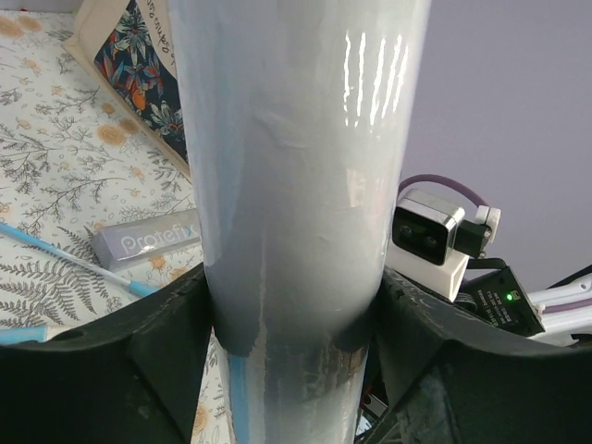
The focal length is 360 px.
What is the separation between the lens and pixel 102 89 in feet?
1.853

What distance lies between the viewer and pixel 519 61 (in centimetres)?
55.6

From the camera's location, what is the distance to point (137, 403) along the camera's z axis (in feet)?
0.245

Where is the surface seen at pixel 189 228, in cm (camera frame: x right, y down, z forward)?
(-14.7, 0.4, 49.0)

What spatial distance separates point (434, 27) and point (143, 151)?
50.4cm

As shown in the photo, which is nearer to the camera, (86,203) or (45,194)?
(45,194)

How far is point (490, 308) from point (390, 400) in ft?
0.681

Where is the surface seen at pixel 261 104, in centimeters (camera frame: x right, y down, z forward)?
(-0.7, -2.5, 7.4)

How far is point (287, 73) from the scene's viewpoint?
71 mm

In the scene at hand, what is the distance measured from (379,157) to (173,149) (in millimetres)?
537

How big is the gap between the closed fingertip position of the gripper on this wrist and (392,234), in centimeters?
13.2

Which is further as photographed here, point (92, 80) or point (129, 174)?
point (92, 80)

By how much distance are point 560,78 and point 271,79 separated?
2.153ft

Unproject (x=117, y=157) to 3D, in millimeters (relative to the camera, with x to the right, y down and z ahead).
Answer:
(-260, -98, 516)

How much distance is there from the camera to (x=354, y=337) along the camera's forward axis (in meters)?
0.116

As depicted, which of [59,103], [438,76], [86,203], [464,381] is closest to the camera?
[464,381]

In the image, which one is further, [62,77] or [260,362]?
[62,77]

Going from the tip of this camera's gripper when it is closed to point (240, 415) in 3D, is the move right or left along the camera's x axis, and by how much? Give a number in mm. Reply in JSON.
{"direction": "left", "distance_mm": 20}

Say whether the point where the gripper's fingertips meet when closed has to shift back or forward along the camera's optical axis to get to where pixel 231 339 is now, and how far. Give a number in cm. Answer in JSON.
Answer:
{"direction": "back", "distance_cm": 3.2}

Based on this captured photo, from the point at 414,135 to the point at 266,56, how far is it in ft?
2.138

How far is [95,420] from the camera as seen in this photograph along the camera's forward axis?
6.3 cm

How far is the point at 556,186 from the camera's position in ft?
2.029

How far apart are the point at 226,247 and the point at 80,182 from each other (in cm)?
44.7

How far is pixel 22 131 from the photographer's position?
1.446 ft

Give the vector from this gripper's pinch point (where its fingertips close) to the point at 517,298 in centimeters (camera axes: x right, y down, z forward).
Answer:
(17.1, 3.7, 12.5)

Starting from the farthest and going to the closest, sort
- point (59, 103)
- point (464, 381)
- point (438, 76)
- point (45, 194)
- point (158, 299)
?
point (438, 76) → point (59, 103) → point (45, 194) → point (158, 299) → point (464, 381)

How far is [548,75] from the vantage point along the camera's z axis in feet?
1.805
